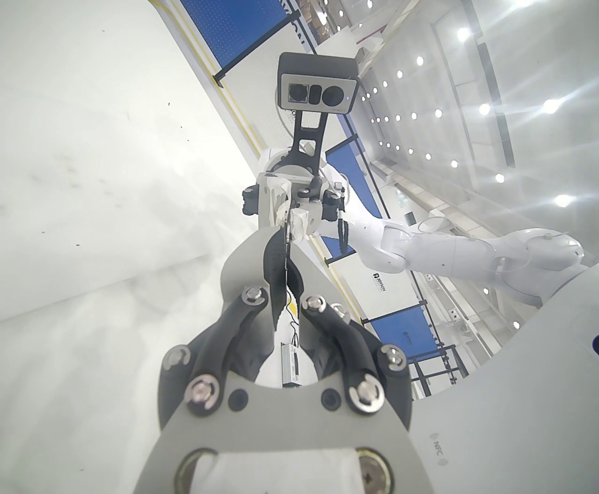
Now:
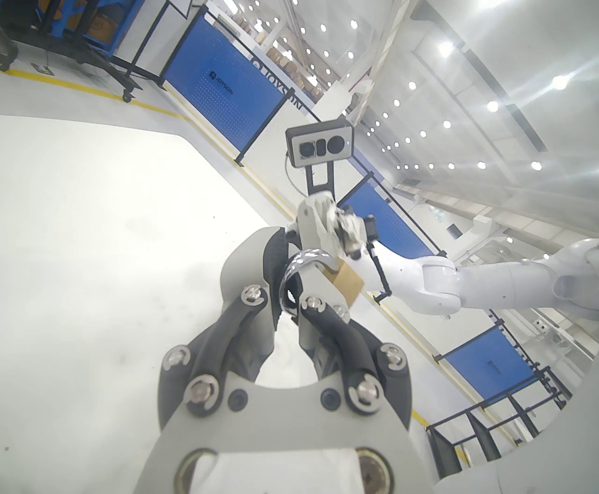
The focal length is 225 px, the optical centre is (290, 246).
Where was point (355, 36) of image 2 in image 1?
out of view
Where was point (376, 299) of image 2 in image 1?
[326, 261]
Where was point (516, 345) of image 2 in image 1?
[431, 325]
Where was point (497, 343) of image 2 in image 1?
[416, 319]
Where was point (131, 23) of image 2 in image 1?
out of view
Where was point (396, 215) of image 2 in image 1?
[368, 188]
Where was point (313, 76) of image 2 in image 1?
[324, 13]
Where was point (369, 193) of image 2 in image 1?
[350, 158]
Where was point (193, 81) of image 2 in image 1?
out of view
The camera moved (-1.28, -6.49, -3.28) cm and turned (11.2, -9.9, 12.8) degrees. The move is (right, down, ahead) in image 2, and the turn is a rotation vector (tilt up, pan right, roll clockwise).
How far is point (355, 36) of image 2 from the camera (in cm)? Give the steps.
Same point in image 1: out of view, so can't triangulate
Estimated depth ≈ 443.7 cm
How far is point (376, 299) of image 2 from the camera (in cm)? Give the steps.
Same point in image 1: (326, 261)
Lens distortion: small
Corrected for the turn = (326, 261) rotated by (-11.2, 9.9, -12.8) degrees = (377, 294)
Parallax in y = 294 - 299 = -5 px, too small to triangulate
Estimated depth ≈ 341.1 cm
